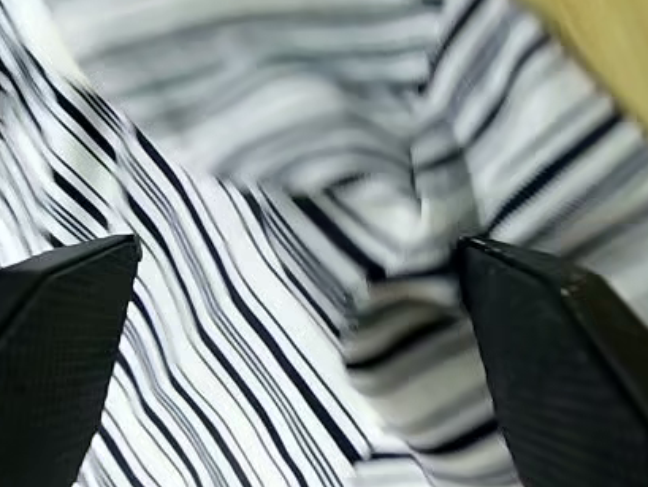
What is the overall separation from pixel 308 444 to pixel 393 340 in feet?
0.17

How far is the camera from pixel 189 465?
0.505 feet

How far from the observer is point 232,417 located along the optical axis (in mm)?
145

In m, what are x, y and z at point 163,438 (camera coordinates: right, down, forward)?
(-0.053, 0.064, 0.159)

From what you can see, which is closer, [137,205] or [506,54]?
[506,54]

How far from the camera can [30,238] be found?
0.629 ft

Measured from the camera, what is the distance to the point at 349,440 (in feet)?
0.41

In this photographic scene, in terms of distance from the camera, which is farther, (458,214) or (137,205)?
(137,205)

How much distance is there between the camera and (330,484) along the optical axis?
12.9 cm

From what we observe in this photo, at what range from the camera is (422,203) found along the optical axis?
3.98 inches

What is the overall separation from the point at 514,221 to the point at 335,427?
69 mm

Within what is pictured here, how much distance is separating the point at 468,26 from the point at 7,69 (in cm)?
18.6

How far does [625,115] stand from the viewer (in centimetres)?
9.9

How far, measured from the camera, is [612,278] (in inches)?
3.90

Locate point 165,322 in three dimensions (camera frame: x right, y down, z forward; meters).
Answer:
(-0.052, 0.026, 0.158)

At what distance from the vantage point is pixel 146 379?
6.42 inches

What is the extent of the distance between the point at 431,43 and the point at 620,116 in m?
0.04

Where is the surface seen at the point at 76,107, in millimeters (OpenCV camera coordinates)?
(-93, -51, 176)
